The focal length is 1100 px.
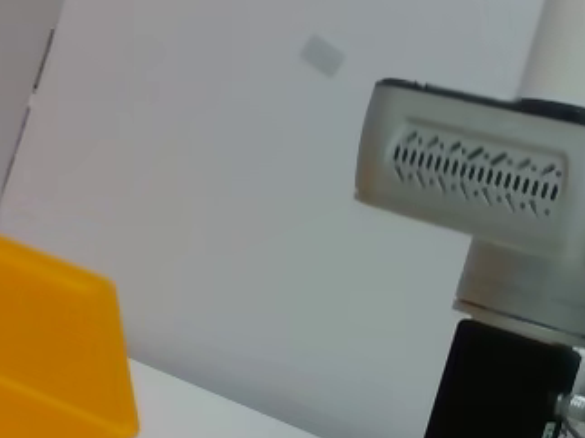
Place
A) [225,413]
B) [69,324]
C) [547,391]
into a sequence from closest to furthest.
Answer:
[547,391]
[69,324]
[225,413]

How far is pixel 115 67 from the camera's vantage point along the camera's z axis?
2.742ft

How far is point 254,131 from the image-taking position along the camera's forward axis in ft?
2.709

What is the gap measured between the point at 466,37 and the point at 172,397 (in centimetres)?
33.2

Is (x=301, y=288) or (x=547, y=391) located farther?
(x=301, y=288)

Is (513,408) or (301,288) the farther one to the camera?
(301,288)

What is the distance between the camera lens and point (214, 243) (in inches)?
32.90

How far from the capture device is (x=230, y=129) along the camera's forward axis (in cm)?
82.8

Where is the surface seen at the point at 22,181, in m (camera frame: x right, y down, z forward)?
(-0.204, -0.028, 0.852)

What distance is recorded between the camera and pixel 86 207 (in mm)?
847

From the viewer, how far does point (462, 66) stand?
804 millimetres

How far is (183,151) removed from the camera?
2.734 feet

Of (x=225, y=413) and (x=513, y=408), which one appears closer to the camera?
(x=513, y=408)

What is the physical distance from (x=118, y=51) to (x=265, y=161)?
13.5 centimetres

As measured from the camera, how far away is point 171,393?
0.774 metres

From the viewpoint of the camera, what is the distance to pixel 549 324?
1.363ft

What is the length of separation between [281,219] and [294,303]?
0.209 ft

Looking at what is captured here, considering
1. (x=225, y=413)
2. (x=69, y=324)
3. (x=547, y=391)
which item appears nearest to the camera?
(x=547, y=391)

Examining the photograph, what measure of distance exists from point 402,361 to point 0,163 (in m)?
0.336

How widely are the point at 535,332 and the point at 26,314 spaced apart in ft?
0.748

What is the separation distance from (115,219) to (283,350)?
0.162 m

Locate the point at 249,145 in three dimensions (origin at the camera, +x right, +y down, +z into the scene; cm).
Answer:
(-3.2, -5.4, 82.7)

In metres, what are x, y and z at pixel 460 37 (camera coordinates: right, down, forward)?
(0.121, -0.131, 0.802)
